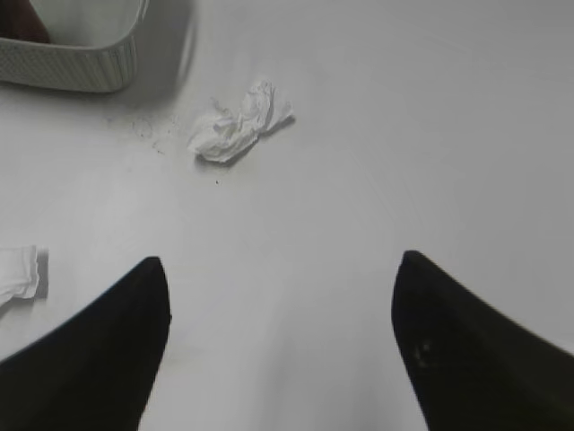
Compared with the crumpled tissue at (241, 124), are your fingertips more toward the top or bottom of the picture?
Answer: bottom
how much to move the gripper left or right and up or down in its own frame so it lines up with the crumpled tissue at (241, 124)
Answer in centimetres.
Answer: left 3.2cm / down 2.7cm
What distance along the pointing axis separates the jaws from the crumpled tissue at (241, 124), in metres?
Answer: about 0.280m
